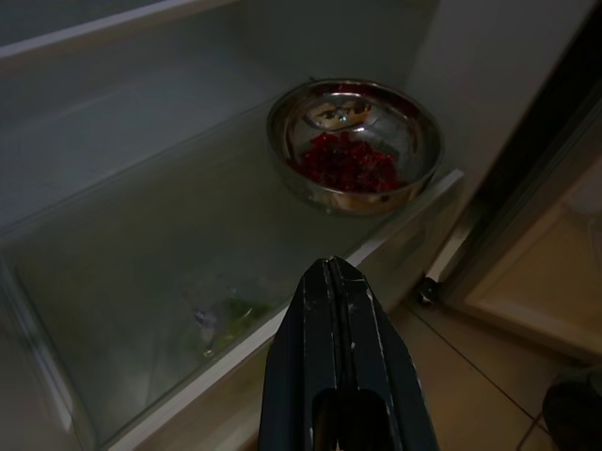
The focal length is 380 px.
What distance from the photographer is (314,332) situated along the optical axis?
0.076 m

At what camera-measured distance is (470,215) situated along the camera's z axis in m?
0.538

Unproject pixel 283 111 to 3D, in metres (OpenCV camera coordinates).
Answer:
(-0.021, -0.116, 0.398)

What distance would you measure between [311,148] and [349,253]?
0.402 ft

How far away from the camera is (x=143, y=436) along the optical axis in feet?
0.907

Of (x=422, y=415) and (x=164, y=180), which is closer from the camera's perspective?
(x=422, y=415)

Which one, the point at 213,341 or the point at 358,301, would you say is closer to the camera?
the point at 358,301

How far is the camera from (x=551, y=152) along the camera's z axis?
1.260ft

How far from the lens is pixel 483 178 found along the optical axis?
1.505ft

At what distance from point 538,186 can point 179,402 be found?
0.413 m

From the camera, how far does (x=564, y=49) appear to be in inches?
13.16

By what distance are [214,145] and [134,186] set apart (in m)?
0.117

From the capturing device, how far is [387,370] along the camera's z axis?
6.9 centimetres

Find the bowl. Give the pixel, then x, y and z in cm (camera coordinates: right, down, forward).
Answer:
(356, 145), at (5.9, -8.7, 43.0)

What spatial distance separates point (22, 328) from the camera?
325mm

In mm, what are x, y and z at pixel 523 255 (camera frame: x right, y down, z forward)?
(293, 43, 508)

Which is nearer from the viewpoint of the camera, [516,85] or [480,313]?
[516,85]

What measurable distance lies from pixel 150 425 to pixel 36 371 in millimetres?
105
